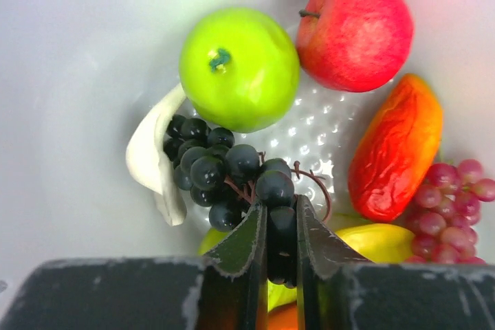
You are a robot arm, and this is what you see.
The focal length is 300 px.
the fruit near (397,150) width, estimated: 51mm
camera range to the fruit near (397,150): 209mm
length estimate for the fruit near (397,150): 105mm
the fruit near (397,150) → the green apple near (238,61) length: 123mm
